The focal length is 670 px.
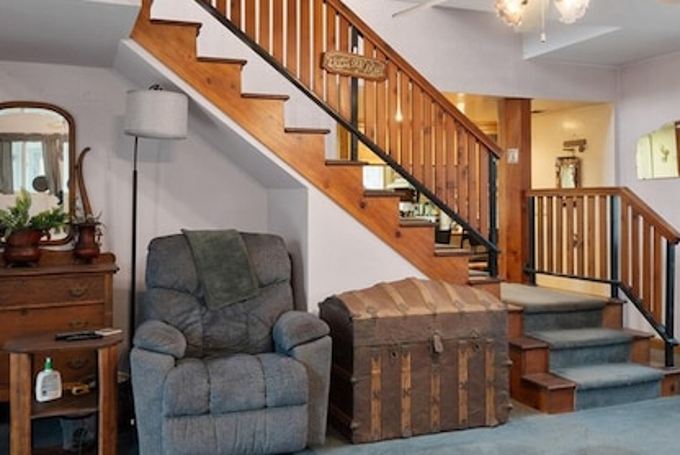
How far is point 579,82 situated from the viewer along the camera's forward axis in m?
6.08

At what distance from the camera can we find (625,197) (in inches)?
192

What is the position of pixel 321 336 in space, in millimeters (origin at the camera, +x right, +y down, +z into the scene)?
(-97, 571, 3583)

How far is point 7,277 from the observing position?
386 cm

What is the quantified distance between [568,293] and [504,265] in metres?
0.93

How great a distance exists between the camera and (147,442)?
10.6 feet

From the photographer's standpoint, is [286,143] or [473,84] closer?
[286,143]

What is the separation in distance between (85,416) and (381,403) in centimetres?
149

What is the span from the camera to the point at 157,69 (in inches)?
150

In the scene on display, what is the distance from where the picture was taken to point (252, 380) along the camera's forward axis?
3297mm

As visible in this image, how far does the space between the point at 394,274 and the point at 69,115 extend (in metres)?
2.35

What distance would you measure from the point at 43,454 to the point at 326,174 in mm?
2075

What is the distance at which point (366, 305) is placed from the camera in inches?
149

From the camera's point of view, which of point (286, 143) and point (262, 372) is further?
point (286, 143)

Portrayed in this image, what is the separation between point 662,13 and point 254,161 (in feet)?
9.66

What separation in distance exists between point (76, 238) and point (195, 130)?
3.43 ft

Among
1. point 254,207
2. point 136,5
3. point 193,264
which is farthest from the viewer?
point 254,207

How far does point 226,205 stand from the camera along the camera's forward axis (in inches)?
189

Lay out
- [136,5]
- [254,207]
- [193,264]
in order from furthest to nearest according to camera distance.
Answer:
1. [254,207]
2. [193,264]
3. [136,5]

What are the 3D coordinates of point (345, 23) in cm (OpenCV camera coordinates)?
(4, -133, 430)

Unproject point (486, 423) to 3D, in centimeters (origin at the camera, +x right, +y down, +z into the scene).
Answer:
(84, 112, 387)

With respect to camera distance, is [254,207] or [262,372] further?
[254,207]

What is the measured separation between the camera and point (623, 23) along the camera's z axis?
470 centimetres
